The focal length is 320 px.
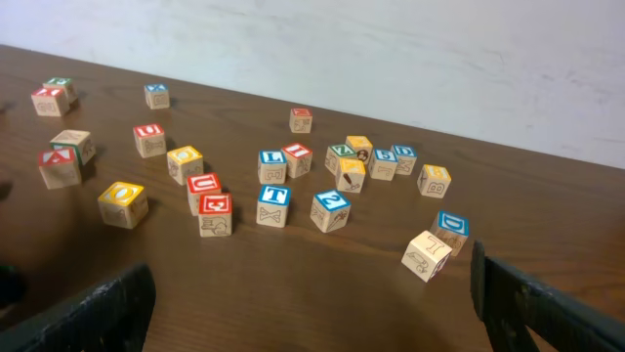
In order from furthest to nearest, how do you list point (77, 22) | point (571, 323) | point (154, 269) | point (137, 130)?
1. point (77, 22)
2. point (137, 130)
3. point (154, 269)
4. point (571, 323)

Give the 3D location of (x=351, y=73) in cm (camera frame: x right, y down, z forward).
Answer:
(7.5, -18.1, 57.1)

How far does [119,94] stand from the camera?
1.766ft

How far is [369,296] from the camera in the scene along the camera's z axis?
279 millimetres

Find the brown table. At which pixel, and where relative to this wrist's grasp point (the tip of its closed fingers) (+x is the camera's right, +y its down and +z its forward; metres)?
(292,292), offset (-0.014, 0.066, 0.176)

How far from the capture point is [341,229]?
0.34 m

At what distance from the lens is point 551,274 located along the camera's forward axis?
333 mm

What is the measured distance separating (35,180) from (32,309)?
6.68 inches

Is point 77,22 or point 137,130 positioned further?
point 77,22

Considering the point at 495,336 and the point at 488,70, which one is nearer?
the point at 495,336

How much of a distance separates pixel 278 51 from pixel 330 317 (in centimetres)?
46.7

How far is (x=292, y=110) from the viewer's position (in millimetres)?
509

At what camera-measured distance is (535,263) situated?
13.46 inches

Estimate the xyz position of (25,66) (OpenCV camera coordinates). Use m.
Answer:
(-0.522, -0.200, 0.579)

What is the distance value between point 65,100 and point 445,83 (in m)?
0.61

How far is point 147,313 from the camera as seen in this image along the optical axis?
86 mm

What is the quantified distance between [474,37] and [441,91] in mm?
96

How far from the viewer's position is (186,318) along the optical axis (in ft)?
0.79
